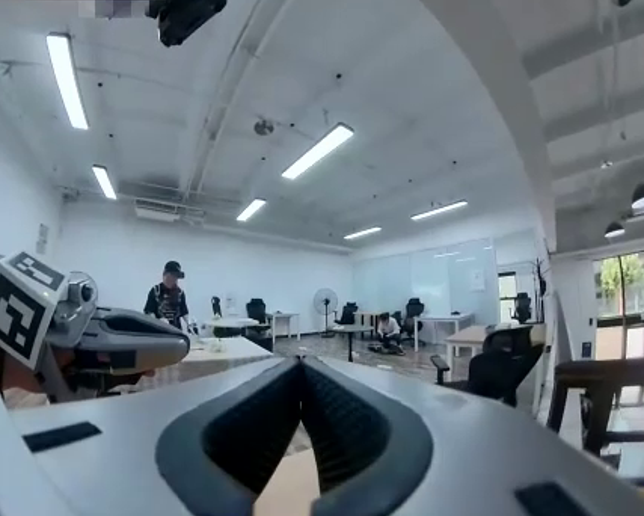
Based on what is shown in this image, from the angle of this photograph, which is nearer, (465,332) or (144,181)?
(465,332)

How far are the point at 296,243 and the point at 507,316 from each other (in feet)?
20.153

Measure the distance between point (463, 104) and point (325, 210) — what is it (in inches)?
175.76

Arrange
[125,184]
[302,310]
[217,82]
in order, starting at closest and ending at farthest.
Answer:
[217,82]
[125,184]
[302,310]

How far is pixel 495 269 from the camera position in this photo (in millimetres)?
4683

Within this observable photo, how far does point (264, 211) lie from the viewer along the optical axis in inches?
240.29

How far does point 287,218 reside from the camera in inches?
256.04

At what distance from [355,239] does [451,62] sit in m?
5.595

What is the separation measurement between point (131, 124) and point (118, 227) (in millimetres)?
2805

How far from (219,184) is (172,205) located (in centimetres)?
119.4

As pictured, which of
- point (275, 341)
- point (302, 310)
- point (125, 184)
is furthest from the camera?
point (302, 310)

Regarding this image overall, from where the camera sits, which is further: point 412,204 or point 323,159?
point 412,204

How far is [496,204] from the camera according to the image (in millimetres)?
4633

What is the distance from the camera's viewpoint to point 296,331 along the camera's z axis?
674.4cm

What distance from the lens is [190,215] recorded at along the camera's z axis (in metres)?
4.777

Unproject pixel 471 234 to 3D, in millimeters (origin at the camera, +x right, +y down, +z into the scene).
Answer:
(3662, -543, 5080)

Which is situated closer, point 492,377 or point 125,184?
point 492,377

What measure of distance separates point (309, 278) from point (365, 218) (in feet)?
8.628

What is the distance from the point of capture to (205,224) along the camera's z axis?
5.146 meters

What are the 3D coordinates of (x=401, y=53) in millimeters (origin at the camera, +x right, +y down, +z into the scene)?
(994, -2383, 2057)

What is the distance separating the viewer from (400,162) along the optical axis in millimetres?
4293

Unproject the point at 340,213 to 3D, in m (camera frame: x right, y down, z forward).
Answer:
(0.564, -1.364, 6.891)

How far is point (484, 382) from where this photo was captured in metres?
1.220
